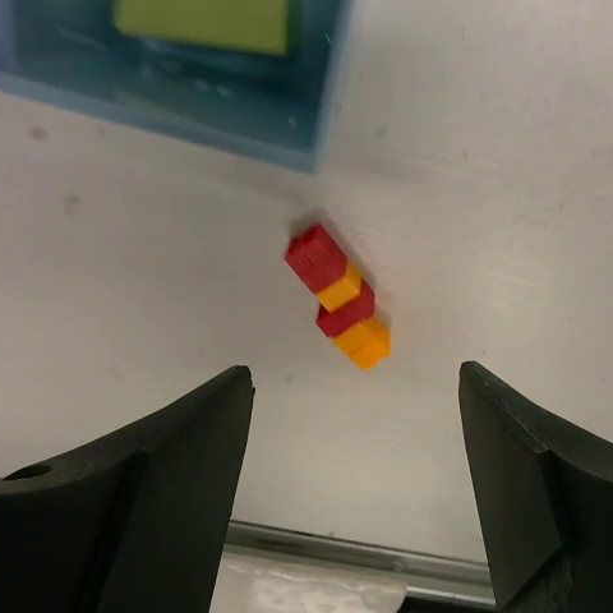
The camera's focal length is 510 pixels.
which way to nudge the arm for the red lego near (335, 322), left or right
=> Left.
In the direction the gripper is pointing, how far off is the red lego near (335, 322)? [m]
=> 0.051 metres.
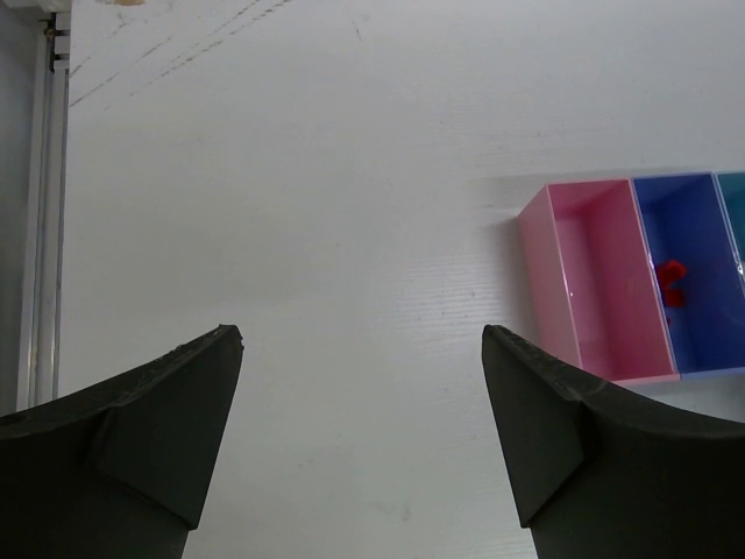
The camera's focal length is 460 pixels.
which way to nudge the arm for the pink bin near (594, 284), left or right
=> Right.
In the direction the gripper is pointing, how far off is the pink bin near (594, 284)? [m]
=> 0.186 metres.
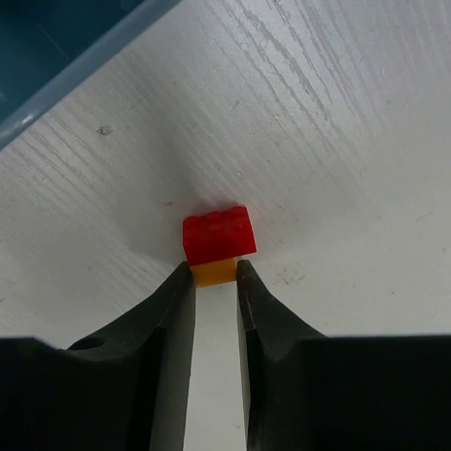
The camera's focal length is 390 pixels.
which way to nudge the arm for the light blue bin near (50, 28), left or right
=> Left.
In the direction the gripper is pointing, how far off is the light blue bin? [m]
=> 0.025 metres.
